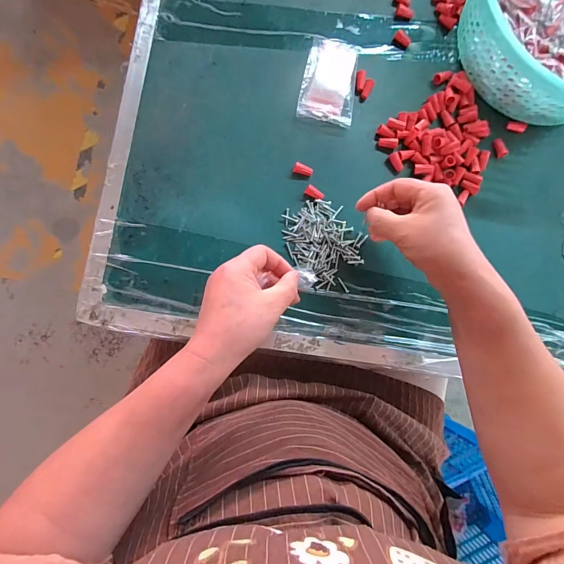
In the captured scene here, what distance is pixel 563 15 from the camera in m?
0.439

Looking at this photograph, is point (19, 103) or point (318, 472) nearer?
point (318, 472)

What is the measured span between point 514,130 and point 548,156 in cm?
5.6

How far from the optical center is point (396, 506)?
0.924ft

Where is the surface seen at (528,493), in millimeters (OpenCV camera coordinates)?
(198, 170, 276)

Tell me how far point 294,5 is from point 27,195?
1.074 meters

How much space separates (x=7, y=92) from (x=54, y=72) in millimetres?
164

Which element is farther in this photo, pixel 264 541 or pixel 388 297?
pixel 388 297

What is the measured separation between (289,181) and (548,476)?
1.191 feet

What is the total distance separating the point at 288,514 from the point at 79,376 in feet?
3.427

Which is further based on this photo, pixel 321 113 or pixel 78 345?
pixel 78 345

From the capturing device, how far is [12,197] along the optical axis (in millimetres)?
1100

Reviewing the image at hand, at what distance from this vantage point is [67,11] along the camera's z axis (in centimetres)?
112.7

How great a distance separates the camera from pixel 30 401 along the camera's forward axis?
1.033 m

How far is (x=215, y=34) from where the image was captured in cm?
41.8

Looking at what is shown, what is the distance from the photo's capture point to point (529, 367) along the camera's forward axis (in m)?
0.270

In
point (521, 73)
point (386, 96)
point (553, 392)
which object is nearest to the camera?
point (553, 392)

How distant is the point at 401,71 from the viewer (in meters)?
0.437

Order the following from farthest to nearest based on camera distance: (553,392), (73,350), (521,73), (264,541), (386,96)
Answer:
(73,350) → (386,96) → (521,73) → (553,392) → (264,541)

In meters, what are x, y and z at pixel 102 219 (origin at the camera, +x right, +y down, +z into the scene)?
(-0.201, -0.071, 0.379)

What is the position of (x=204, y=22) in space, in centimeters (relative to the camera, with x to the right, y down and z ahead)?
(-9.6, -32.3, 41.8)

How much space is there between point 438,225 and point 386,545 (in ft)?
0.762

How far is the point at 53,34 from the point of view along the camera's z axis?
1127 millimetres
